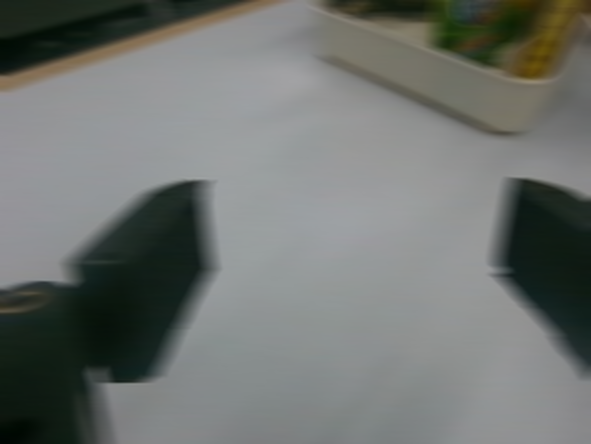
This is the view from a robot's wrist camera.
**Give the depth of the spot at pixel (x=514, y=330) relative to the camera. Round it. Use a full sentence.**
Seen from the camera, the spot at pixel (x=514, y=330) lies at a depth of 19 cm.

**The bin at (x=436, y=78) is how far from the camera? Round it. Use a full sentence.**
The z-distance from the camera to the bin at (x=436, y=78) is 31 cm.

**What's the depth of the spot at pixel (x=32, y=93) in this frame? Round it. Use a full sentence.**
From the viewpoint of this photo, the spot at pixel (x=32, y=93) is 35 cm away.

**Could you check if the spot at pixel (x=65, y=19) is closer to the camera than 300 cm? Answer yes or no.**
Yes

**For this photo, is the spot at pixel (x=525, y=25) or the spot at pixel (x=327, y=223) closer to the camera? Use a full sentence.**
Between the spot at pixel (x=525, y=25) and the spot at pixel (x=327, y=223), the one that comes first in depth is the spot at pixel (x=327, y=223).

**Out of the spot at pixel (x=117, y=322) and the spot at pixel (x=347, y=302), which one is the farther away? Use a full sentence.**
Between the spot at pixel (x=117, y=322) and the spot at pixel (x=347, y=302), the greater distance from the camera belongs to the spot at pixel (x=347, y=302).

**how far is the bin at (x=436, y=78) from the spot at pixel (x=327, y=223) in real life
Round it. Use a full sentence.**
The distance from the spot at pixel (x=327, y=223) to the bin at (x=436, y=78) is 16 cm.

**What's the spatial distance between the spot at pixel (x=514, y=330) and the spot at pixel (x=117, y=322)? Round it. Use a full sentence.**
The actual distance between the spot at pixel (x=514, y=330) and the spot at pixel (x=117, y=322) is close to 19 cm.

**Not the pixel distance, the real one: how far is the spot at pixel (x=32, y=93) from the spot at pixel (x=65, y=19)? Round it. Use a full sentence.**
The spot at pixel (x=32, y=93) and the spot at pixel (x=65, y=19) sit about 146 cm from each other.

